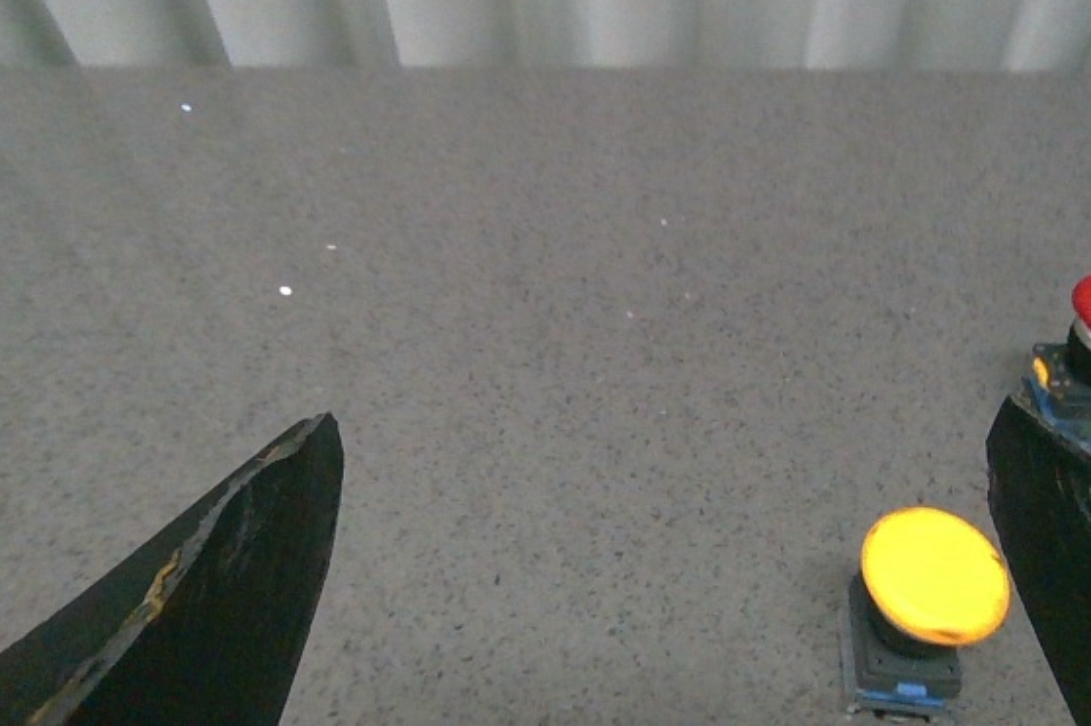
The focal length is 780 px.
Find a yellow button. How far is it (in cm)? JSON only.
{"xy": [937, 578], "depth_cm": 21.0}
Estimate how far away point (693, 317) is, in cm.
39.5
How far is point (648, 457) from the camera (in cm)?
33.4
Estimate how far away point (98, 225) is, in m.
0.494
